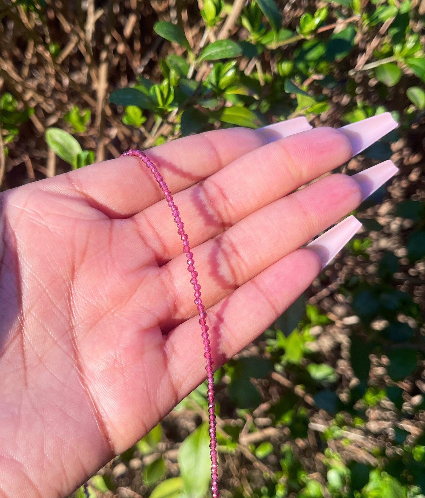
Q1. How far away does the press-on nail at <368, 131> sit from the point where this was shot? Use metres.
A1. 0.177 meters

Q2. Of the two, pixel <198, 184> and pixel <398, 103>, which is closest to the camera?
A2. Pixel <198, 184>

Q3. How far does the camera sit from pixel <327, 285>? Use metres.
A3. 0.238 meters

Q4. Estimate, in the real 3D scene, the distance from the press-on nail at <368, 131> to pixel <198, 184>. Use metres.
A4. 0.055 meters

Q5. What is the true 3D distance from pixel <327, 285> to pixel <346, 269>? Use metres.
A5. 0.011 meters

